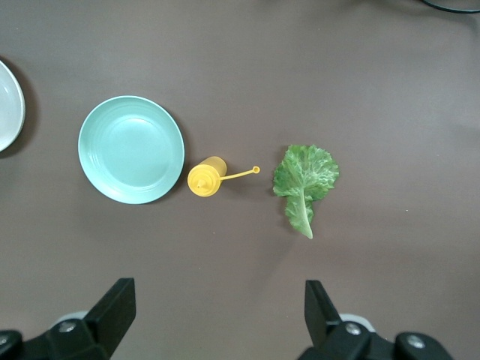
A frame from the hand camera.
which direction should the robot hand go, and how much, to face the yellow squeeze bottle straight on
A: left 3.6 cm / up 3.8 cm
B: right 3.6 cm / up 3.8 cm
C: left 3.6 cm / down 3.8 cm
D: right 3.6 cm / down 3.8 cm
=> A
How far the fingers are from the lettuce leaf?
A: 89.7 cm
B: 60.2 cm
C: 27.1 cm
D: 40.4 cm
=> D
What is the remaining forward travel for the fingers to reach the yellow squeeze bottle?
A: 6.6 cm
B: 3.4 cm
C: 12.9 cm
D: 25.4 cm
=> D
